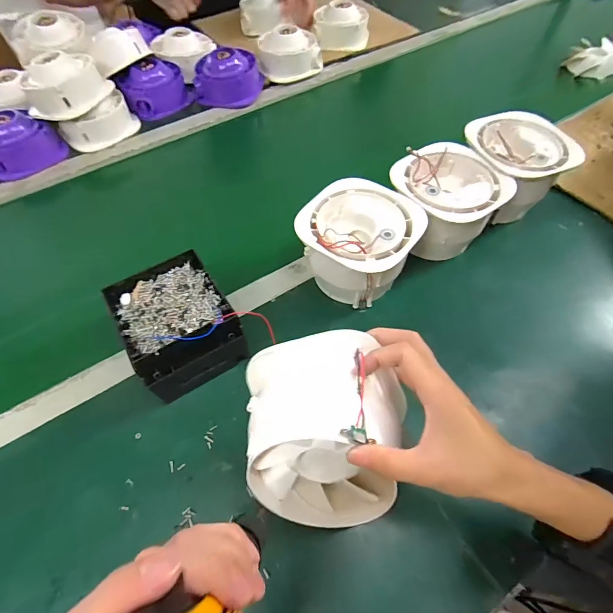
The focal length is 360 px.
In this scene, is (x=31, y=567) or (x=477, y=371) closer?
(x=31, y=567)

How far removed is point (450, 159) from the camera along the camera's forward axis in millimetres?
534

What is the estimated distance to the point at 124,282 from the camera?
44.0 cm

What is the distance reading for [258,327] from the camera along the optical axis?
465 millimetres

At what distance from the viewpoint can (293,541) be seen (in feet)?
1.106

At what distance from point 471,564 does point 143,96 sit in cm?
91.5

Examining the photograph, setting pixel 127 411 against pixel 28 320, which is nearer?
pixel 127 411

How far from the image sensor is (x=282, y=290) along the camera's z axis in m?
0.510

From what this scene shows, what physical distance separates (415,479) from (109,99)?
81.3 cm

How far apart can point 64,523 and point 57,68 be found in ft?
2.355

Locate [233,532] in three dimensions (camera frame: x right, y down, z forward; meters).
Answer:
(-0.040, 0.123, 0.193)

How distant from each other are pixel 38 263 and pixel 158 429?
22.50 inches

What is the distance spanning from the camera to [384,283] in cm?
46.2

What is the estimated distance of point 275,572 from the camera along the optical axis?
32.5 cm

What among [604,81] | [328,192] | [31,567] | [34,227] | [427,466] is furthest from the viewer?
[604,81]

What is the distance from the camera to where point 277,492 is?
300mm

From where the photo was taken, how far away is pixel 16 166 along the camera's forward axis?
647mm

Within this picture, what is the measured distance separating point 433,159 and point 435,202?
9.4 centimetres

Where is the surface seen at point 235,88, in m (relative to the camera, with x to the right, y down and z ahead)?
(-0.148, -0.449, 0.768)

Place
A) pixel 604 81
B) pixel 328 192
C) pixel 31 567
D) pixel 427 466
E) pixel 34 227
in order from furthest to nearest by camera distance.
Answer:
pixel 604 81 > pixel 34 227 > pixel 328 192 > pixel 31 567 > pixel 427 466

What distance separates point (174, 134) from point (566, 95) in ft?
3.125

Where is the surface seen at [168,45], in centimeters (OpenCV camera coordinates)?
(-30.6, -57.5, 82.0)
